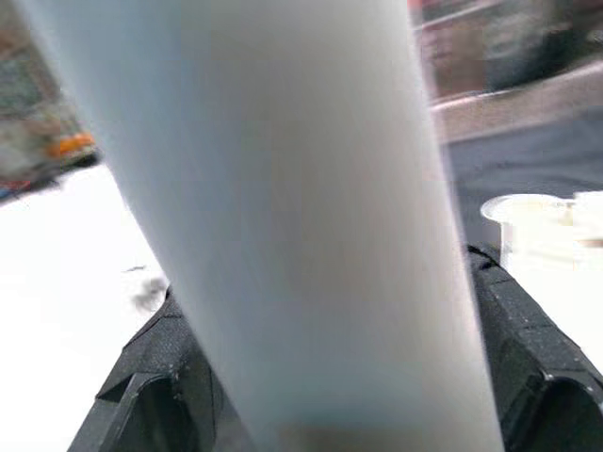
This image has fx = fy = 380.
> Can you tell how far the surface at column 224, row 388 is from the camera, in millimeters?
68
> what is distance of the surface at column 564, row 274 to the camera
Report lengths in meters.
0.275
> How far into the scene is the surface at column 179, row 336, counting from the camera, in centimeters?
6.6
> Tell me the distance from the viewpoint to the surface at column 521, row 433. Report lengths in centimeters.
6.3
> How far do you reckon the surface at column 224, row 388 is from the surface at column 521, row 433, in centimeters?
5.2
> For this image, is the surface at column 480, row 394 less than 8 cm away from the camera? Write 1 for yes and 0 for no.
1
